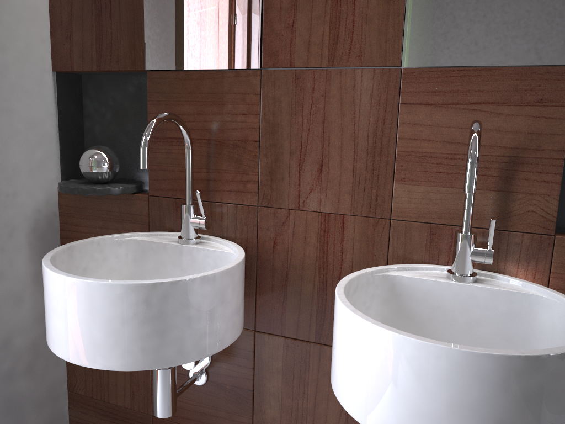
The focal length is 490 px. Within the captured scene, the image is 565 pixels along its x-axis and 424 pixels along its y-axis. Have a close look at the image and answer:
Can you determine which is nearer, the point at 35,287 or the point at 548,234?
the point at 548,234

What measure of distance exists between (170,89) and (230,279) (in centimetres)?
53

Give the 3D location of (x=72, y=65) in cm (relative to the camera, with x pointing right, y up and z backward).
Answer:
(-57, 39, -132)

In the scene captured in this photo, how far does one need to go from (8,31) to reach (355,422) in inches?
50.1

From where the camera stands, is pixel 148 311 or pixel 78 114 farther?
pixel 78 114

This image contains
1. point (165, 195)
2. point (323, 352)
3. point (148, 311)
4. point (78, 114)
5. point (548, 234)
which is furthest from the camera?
point (78, 114)

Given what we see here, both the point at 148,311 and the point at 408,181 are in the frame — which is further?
the point at 408,181

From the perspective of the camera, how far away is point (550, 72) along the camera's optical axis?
908mm

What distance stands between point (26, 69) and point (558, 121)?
125 centimetres

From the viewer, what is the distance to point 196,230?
3.91 ft

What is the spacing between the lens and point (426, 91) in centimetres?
99

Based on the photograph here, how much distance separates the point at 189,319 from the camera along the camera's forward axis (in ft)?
2.97

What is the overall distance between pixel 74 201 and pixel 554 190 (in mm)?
1196

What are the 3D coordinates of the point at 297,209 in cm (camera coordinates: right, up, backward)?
(3, 1, -114)

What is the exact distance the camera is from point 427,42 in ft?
3.20

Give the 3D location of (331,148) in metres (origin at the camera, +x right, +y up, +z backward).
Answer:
(0.11, 0.14, -1.09)

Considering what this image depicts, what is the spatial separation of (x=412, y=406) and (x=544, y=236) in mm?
485

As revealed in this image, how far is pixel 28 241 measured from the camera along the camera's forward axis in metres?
1.32

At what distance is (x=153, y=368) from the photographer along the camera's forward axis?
0.89 metres

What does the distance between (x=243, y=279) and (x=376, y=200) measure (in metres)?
0.33

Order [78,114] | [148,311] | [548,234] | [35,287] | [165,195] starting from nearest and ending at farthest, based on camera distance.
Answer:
[148,311] → [548,234] → [165,195] → [35,287] → [78,114]

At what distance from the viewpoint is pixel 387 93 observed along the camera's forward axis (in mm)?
1023

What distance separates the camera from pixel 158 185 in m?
1.27
